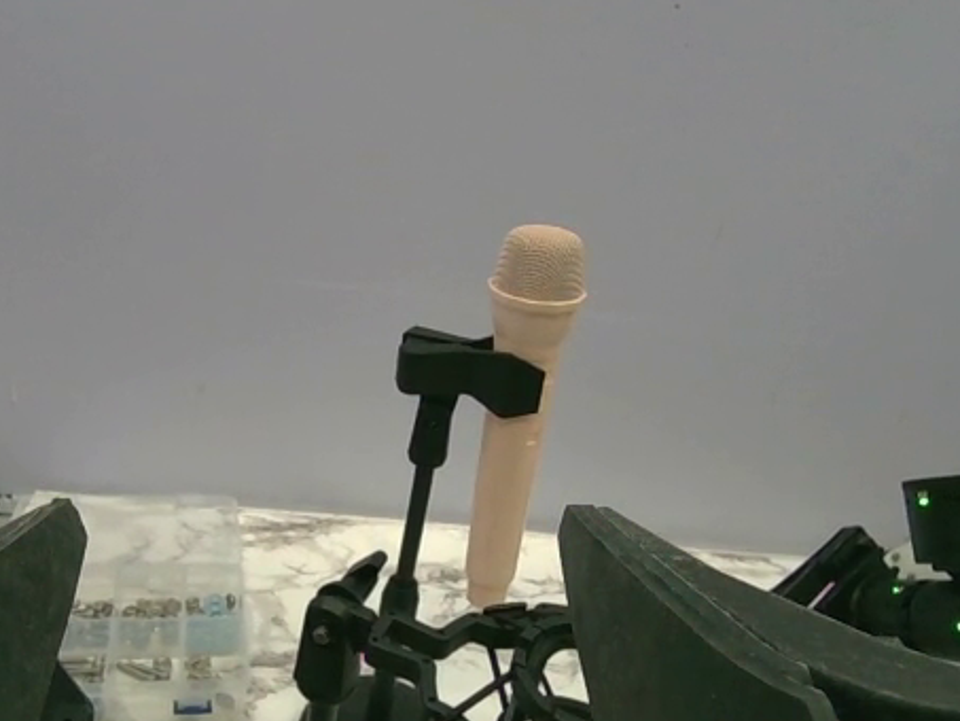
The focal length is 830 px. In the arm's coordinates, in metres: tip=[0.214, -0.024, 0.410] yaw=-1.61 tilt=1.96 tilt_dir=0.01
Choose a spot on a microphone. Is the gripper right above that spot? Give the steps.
Microphone: at (537, 287)
Spot straight below the gripper: below the image
Gap right in the image ~ 0.098 m
Gap up in the image ~ 0.273 m
Image right, in the arm's axes = (cos(yaw), sin(yaw)) = (cos(-1.61), sin(-1.61)) = (-0.039, -0.999)
Image up, in the arm's axes = (-sin(yaw), cos(yaw)) = (0.999, -0.039)
Move = gap right * image right + gap up * image up = 0.098 * (-0.039, -0.999) + 0.273 * (0.999, -0.039) = (0.269, -0.109) m
New position = tip + move = (0.214, -0.024) + (0.269, -0.109) = (0.483, -0.133) m
Length of the move = sqrt(0.269**2 + (-0.109)**2) = 0.290 m
Lined up (within 0.02 m)? 0.290 >= 0.02, so no
